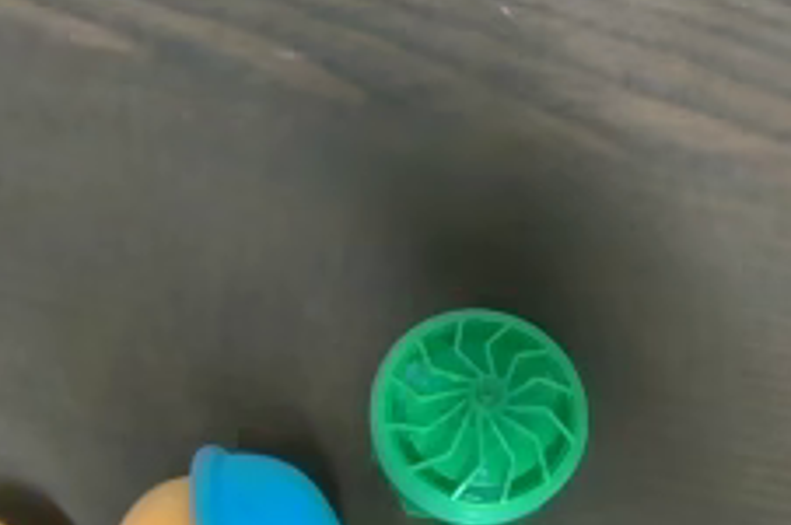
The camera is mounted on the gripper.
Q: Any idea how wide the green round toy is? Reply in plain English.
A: About 51 millimeters.
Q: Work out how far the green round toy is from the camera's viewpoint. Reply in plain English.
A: Roughly 266 millimeters.
